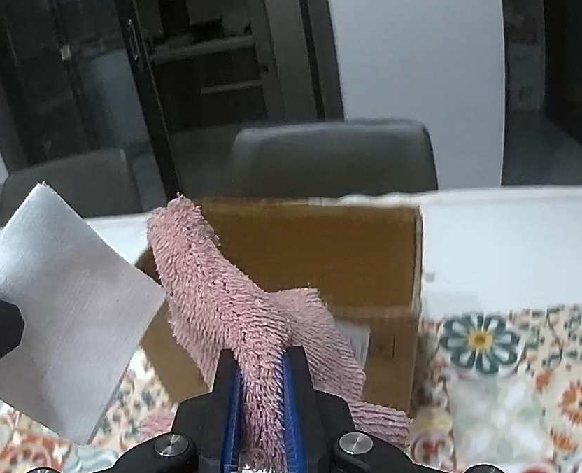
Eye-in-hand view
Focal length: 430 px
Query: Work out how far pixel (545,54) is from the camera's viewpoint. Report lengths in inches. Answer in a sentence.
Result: In this image, the depth of pixel (545,54) is roughly 110.1 in.
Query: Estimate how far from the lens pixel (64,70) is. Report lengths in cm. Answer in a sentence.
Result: From the lens, pixel (64,70) is about 154.4 cm away.
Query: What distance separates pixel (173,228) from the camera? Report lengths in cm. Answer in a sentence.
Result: The camera is separated from pixel (173,228) by 15.5 cm.
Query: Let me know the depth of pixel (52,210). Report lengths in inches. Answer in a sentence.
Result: From the viewpoint of this photo, pixel (52,210) is 5.9 in away.
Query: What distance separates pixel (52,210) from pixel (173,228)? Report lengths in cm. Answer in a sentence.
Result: The segment joining pixel (52,210) and pixel (173,228) has a length of 5.0 cm.
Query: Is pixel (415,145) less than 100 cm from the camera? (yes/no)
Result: Yes
